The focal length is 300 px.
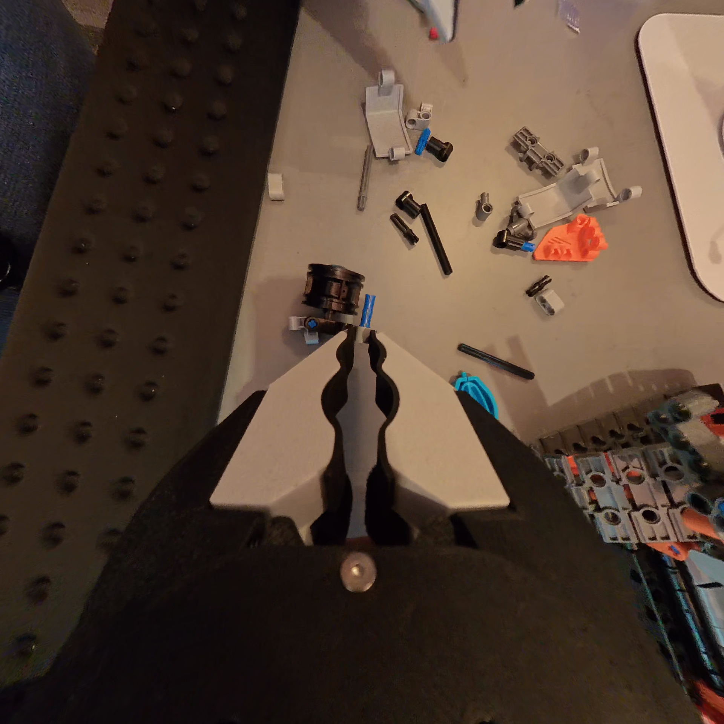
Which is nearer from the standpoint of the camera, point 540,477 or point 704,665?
point 540,477

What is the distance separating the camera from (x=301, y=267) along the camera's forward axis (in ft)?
0.585

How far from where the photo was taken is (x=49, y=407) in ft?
0.448

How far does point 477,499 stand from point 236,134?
20.7cm

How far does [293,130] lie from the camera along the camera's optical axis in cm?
19.0

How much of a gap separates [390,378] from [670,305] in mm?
217

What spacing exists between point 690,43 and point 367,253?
298mm

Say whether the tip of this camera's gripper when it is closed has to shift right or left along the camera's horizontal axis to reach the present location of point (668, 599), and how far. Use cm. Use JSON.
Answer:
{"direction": "right", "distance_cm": 13.4}

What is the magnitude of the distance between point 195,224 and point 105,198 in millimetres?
45

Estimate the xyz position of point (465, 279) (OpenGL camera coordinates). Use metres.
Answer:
(0.063, 0.050, -0.187)

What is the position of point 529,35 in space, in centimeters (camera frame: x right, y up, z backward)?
(12.1, 23.4, -21.8)

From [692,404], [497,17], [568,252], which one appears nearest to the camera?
[692,404]

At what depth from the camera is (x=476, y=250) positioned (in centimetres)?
19.1

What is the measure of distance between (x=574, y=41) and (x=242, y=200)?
0.882ft

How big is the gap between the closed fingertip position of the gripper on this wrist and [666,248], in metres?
0.217

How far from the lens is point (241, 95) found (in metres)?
0.170

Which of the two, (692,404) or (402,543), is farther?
(402,543)

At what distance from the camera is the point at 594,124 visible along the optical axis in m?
0.212

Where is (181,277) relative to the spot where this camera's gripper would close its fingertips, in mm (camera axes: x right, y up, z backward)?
(-90, 27, 2)

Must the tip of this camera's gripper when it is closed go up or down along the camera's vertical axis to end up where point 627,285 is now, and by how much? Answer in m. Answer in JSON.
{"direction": "up", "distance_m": 0.035}

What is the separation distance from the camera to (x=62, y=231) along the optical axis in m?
0.148

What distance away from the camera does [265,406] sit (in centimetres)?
8.8

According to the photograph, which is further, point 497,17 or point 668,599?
point 497,17

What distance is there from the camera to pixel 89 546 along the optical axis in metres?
0.130

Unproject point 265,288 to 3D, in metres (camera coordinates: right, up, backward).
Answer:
(-0.055, 0.042, -0.175)

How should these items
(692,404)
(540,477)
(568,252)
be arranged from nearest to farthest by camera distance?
1. (540,477)
2. (692,404)
3. (568,252)

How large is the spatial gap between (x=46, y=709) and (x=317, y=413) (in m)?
0.062
